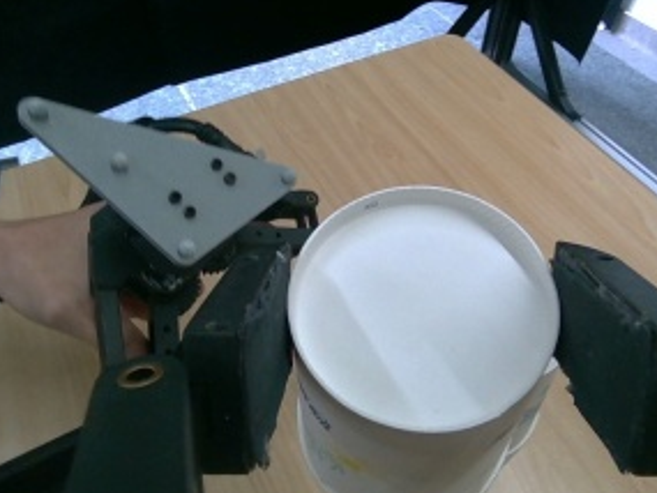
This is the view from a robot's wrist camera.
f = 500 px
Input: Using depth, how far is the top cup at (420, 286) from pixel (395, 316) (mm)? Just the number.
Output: 10
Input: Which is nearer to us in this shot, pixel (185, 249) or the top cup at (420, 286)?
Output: top cup at (420, 286)
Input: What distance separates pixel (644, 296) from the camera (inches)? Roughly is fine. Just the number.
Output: 3
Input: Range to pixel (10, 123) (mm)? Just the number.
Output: 1187
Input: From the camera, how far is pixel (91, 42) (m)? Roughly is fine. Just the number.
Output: 1.16
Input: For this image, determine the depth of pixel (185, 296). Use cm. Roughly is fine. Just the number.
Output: 23
